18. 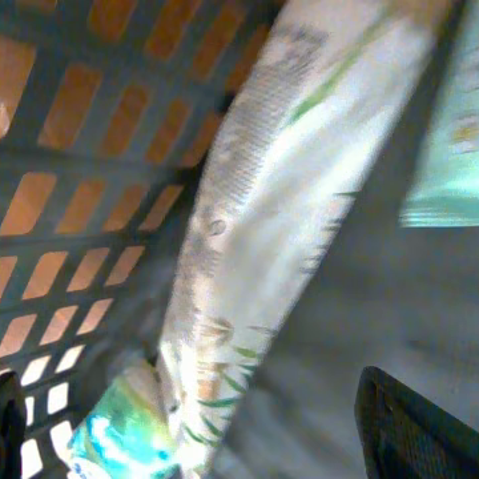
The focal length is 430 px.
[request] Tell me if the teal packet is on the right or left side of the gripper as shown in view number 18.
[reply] left
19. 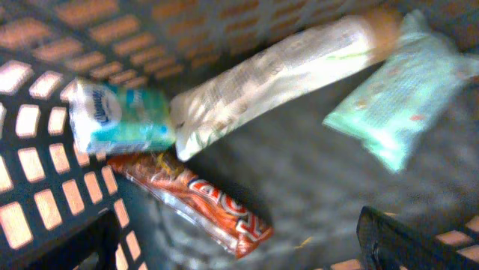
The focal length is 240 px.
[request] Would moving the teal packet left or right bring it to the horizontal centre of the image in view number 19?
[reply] left
